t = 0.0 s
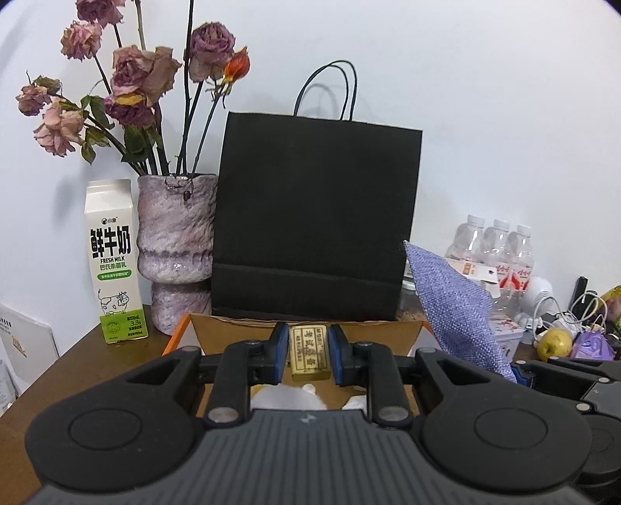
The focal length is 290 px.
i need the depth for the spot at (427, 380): 7.8 cm
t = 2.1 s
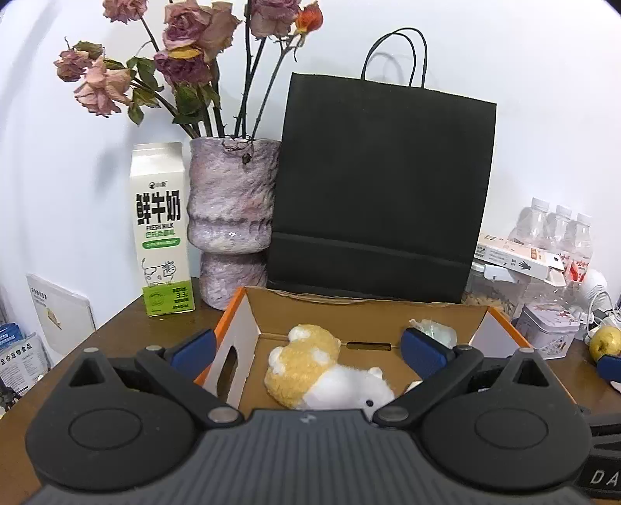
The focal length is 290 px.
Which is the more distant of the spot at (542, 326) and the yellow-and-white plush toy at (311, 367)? the spot at (542, 326)
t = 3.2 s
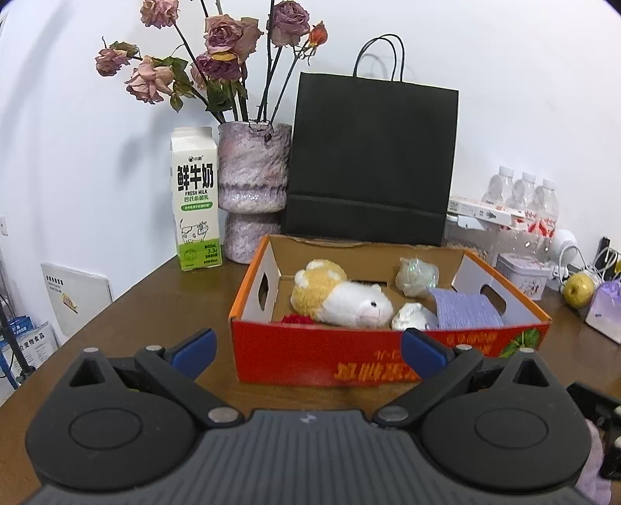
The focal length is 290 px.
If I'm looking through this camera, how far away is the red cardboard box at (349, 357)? 23.0 cm
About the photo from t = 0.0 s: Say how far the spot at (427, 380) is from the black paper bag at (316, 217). 29.8 cm
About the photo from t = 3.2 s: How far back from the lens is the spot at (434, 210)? 42.4 cm
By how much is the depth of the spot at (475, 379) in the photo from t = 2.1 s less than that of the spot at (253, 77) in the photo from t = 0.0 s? 32.8 cm
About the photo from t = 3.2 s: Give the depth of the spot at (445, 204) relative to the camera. 41.6 cm
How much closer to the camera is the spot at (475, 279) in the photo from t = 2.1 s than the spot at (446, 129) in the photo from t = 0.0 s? 7.8 cm
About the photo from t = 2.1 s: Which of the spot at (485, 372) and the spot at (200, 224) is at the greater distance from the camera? the spot at (200, 224)
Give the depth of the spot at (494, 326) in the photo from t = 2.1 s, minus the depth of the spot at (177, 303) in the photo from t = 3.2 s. -4.9 cm
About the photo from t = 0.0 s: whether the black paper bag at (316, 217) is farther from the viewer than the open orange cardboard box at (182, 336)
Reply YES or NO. YES
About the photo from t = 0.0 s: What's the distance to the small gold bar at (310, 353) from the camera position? 12.5 cm
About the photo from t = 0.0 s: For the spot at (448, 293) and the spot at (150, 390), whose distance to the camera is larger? the spot at (448, 293)
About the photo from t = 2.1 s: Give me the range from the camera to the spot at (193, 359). 11.3 cm
